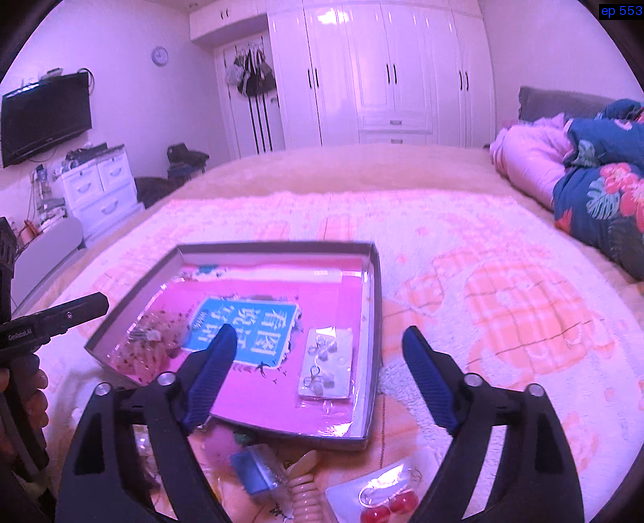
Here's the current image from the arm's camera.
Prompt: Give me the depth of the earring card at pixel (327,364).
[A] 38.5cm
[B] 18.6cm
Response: B

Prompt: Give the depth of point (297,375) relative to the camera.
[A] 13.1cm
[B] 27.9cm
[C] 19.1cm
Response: C

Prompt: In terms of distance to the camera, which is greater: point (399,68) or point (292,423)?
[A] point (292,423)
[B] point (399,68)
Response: B

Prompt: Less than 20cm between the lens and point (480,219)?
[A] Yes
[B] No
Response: B

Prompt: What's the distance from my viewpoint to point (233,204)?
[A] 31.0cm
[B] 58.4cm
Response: B

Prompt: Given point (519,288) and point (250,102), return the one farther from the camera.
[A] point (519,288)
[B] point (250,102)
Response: B

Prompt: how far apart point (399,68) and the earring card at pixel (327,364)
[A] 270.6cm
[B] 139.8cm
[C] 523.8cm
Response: A

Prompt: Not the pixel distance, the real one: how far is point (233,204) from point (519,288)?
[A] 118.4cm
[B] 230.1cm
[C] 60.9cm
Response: C

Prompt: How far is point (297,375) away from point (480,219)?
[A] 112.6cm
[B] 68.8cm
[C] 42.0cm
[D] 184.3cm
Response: C

